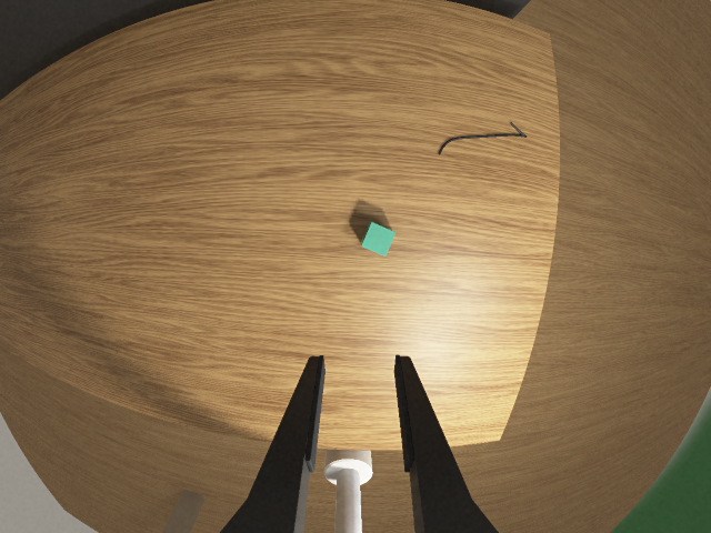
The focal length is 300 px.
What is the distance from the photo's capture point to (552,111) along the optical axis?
346 mm

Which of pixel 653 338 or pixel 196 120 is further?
pixel 653 338

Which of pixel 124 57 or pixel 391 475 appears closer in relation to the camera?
pixel 124 57

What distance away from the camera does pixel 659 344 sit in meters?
1.22

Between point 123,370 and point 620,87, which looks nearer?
point 123,370

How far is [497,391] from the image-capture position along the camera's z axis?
0.44 metres

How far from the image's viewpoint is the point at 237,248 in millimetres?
384

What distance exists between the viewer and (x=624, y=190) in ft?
3.32

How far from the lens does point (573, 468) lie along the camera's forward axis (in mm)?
1409

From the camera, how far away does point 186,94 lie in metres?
0.34

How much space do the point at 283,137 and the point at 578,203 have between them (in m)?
1.28

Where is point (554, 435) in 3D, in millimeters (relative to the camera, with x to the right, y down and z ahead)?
(1216, 1033, 1303)

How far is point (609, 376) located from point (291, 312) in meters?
1.93

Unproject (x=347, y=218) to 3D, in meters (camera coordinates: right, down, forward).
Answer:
(-0.011, -0.062, 0.378)

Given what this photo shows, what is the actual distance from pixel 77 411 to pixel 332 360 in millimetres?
2313

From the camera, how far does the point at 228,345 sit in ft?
1.36

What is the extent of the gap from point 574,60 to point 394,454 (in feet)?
7.03

